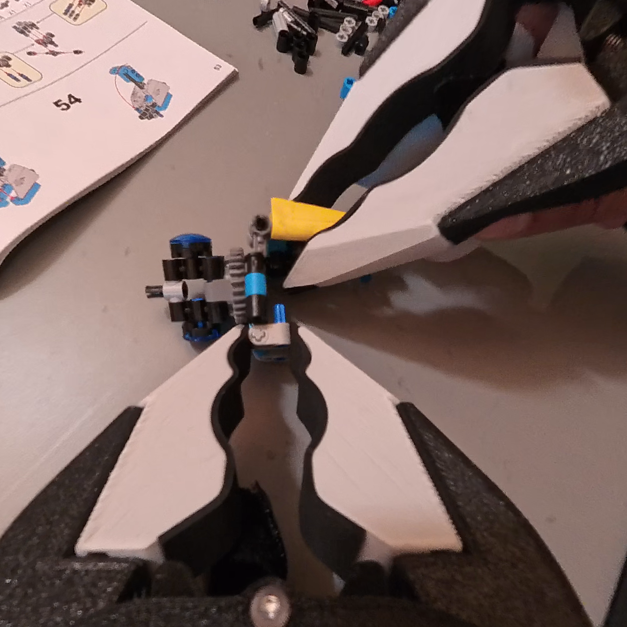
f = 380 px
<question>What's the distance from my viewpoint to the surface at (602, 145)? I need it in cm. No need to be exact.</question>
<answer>About 9 cm.</answer>
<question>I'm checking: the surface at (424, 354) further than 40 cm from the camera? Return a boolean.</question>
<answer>False</answer>
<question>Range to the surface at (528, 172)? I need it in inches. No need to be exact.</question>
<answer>The camera is 4 in from the surface at (528, 172).</answer>
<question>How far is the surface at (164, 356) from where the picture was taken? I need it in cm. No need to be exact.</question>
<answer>Roughly 15 cm.</answer>
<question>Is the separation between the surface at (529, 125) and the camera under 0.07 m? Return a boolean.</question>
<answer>False</answer>
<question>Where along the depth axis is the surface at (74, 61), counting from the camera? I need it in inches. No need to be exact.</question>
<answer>About 8 in from the camera.</answer>
